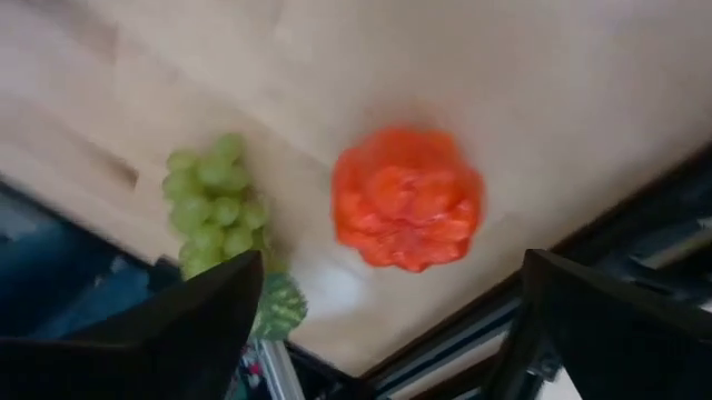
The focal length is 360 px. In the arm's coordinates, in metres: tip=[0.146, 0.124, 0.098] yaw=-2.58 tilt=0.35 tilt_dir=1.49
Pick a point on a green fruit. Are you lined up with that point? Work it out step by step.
Green fruit: at (184, 157)
Spot straight below the gripper: (410, 172)
Offset right in the picture ≈ -0.129 m
Offset up in the picture ≈ -0.021 m (measured in the arm's xy plane; from this camera angle, the point appears above the landing spot)
Picture right, in the arm's axes = (cos(yaw), sin(yaw)) = (cos(-2.58), sin(-2.58)) = (-0.846, -0.533)
Picture up, in the arm's axes = (-sin(yaw), cos(yaw)) = (0.533, -0.846)
Move = offset right · picture right + offset up · picture up = -0.129 · (-0.846, -0.533) + (-0.021) · (0.533, -0.846) = (0.098, 0.087) m
New position = tip + move = (0.146, 0.124) + (0.098, 0.087) = (0.244, 0.211) m
Distance to move = √(0.098² + 0.087²) = 0.131 m
Lined up (within 0.02 m)? 0.131 ≥ 0.02, so no
